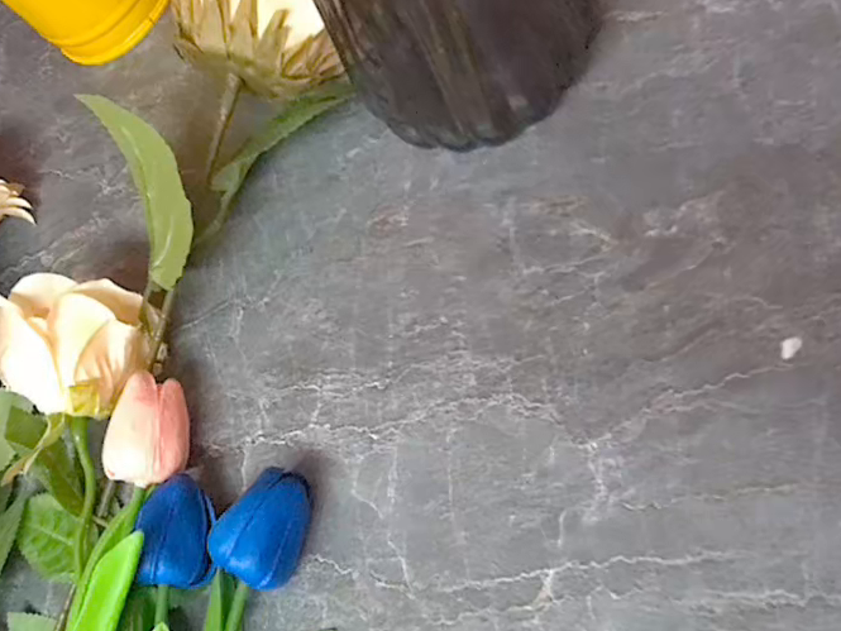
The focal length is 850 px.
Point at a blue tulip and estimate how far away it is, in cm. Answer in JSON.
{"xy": [259, 535], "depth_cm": 31.5}
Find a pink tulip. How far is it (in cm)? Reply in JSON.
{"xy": [151, 419], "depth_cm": 35.3}
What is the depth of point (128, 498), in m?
0.383
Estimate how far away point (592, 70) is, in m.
0.336
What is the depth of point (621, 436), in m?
0.294
